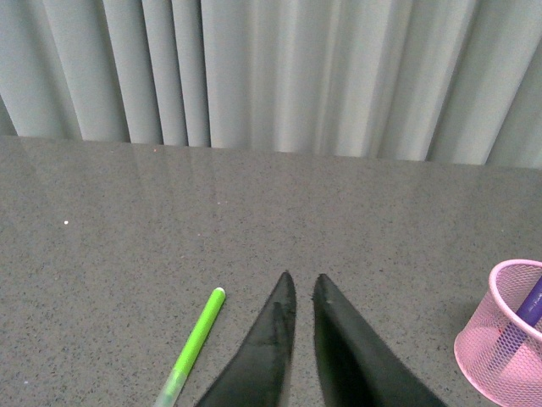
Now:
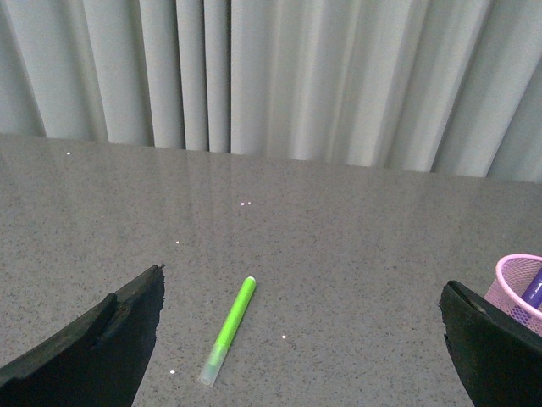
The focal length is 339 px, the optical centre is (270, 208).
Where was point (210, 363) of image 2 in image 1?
[165, 392]
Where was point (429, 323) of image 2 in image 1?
[417, 335]
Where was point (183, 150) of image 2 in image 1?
[160, 145]
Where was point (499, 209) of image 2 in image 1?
[498, 200]
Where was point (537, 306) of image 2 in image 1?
[535, 322]
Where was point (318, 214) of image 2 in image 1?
[300, 212]
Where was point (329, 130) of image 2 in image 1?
[315, 119]
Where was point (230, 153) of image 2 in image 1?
[211, 146]
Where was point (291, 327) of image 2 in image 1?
hidden
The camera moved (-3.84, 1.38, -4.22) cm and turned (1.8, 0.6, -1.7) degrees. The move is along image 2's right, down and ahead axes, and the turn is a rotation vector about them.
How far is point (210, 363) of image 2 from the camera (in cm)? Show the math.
Same point in image 1: (165, 392)
Lens distortion: small
Corrected for the turn = (165, 392) rotated by (-1.8, -0.6, 1.7) degrees = (153, 403)
Shift in x = 153 - 210 = -57 px
Pixels from centre = 153 - 270 = -117 px
Depth = (focal length · move right - pixels from centre · move ahead) / shift = (339 · (-3.84) - (-117) · (-4.22)) / (-57) = (-1301.76 - 493.74) / (-57) = -1795.5 / (-57) = 31.5 cm
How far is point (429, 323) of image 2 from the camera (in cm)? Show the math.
Same point in image 1: (417, 335)
Lens distortion: small
Corrected for the turn = (417, 335) rotated by (-1.8, -0.6, 1.7) degrees = (411, 351)
Shift in y = 351 - 323 = 28 px
Pixels from centre = 351 - 208 = 143 px
Depth = (focal length · move down - pixels from centre · move ahead) / shift = (339 · 1.38 - 143 · (-4.22)) / 28 = (467.82 - (-603.46)) / 28 = 1071.28 / 28 = 38.3 cm
